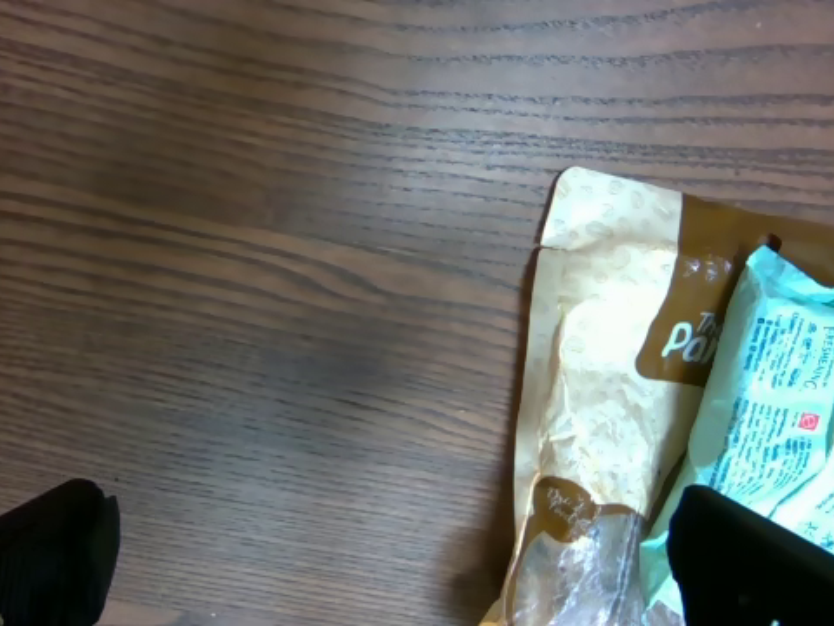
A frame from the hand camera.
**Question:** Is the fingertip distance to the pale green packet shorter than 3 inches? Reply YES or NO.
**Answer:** NO

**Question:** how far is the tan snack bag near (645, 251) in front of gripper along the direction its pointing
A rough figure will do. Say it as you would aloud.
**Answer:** four inches

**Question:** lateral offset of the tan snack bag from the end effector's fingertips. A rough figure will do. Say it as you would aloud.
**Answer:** four inches to the right

